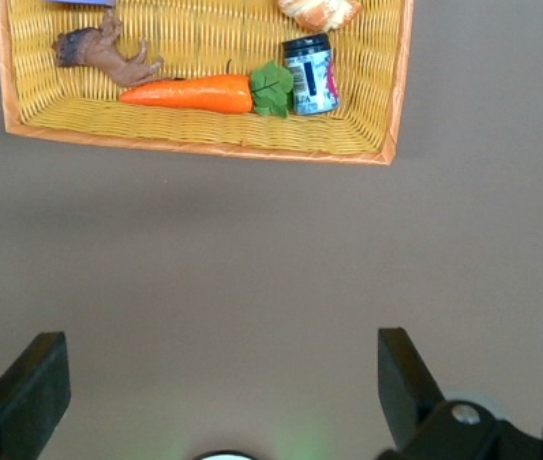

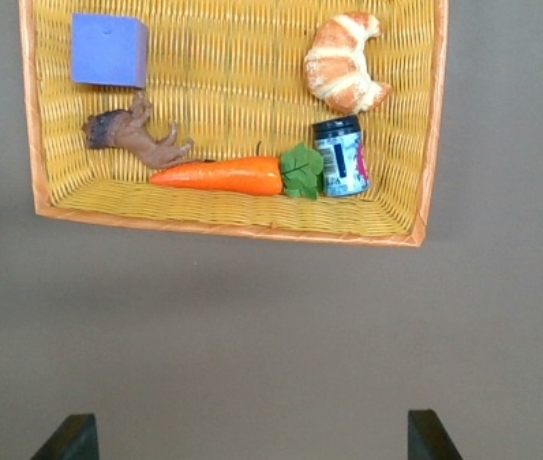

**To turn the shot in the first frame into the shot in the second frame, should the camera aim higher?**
yes

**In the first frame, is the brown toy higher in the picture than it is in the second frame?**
yes

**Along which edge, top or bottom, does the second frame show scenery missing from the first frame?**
top

